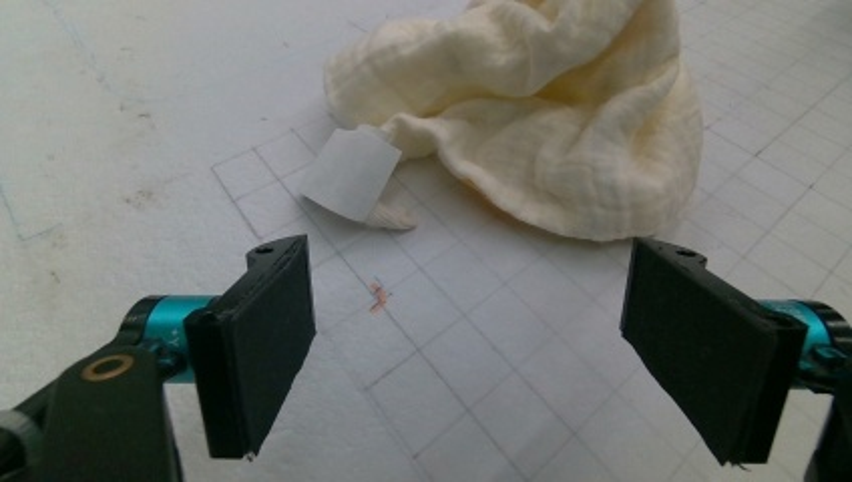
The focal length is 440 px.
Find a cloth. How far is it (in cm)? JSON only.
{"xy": [543, 111], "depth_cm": 16.9}
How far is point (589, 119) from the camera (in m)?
0.159
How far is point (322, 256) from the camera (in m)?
0.160
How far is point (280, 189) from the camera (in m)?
0.179
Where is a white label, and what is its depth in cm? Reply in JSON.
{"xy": [352, 175], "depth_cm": 16.7}
